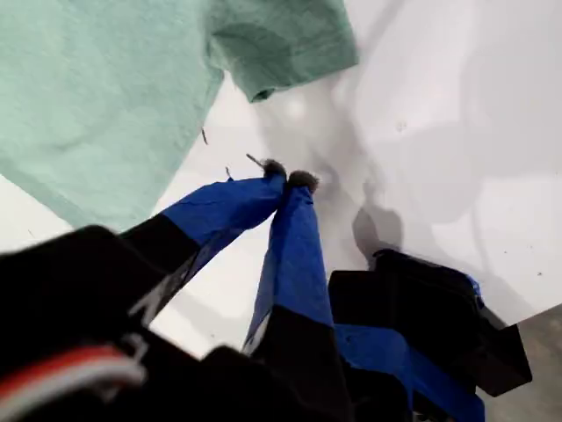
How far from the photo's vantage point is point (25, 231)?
40.6 centimetres

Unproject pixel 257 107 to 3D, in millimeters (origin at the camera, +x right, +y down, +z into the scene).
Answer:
(-13, -66, 274)

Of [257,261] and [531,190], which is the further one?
[257,261]

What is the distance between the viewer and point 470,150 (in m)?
0.236

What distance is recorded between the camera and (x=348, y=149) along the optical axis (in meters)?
0.267

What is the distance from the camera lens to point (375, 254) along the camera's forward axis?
0.950ft

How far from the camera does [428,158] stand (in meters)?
0.248

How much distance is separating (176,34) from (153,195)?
0.128 m

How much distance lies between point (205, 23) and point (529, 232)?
0.727 ft

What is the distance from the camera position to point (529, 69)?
208 millimetres

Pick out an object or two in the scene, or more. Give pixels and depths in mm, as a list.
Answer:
- tshirt (106, 88): 290 mm

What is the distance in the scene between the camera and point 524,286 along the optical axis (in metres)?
0.268

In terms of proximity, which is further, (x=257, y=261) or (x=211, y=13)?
(x=257, y=261)

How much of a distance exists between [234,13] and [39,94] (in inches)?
6.48

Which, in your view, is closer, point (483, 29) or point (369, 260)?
point (483, 29)

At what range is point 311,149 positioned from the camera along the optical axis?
0.278 m

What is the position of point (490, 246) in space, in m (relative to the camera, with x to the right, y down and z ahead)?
(0.128, 0.021, 0.262)

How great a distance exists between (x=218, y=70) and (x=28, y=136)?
0.174 meters
